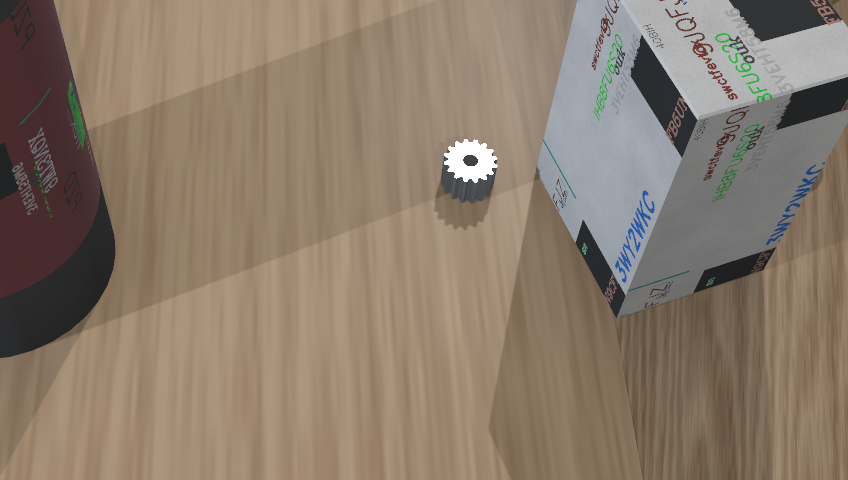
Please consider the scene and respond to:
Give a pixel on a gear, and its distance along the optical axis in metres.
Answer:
(468, 171), 0.488 metres

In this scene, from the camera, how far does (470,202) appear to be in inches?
19.58

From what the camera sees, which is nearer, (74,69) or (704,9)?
(704,9)

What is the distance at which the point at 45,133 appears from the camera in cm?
37.4

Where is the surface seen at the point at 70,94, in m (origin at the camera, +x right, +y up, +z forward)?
(-0.113, 0.047, 0.388)

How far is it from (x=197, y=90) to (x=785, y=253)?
25.6 centimetres

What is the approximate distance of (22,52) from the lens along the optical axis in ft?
1.13

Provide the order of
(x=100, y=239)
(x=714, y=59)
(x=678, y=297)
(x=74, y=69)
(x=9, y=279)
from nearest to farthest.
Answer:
(x=714, y=59)
(x=9, y=279)
(x=100, y=239)
(x=678, y=297)
(x=74, y=69)

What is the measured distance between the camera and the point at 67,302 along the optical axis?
44.0 cm

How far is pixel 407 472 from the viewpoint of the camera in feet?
1.42

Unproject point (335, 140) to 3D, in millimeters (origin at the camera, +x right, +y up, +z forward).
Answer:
(-37, 42, 511)

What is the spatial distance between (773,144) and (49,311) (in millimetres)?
259

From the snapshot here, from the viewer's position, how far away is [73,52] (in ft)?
1.73

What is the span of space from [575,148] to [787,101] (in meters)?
0.10

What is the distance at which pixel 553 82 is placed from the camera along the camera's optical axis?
537 mm

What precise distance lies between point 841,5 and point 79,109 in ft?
1.19

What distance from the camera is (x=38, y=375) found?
44.2cm

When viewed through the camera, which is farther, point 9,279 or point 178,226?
point 178,226
